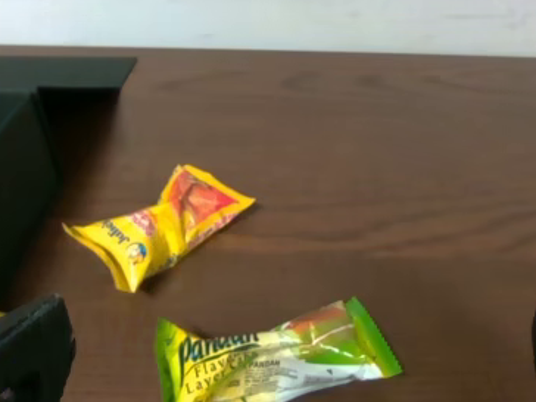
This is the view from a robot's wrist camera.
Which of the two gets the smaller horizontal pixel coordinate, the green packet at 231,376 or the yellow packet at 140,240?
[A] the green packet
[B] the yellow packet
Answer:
[B]
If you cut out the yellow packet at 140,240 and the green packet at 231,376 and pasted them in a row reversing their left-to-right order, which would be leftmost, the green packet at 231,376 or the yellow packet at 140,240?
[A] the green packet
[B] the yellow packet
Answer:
[A]
